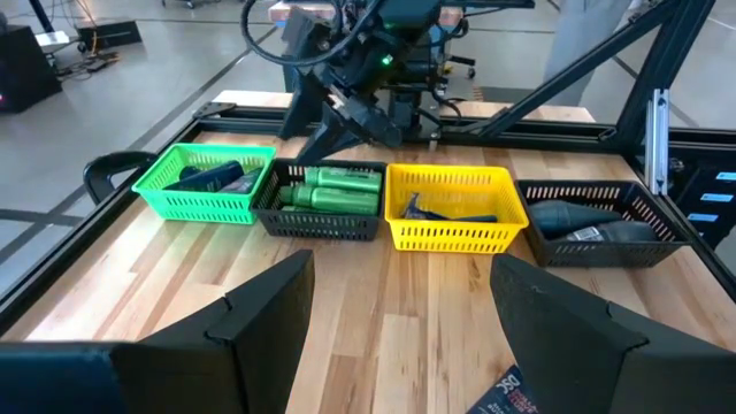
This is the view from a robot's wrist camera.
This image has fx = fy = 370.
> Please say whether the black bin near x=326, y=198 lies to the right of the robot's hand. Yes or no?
no
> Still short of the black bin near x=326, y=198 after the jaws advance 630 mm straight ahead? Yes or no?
no
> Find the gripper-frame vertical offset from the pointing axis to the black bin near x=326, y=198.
84 mm down
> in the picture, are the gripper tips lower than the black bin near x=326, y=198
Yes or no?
yes
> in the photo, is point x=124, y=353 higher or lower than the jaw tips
lower
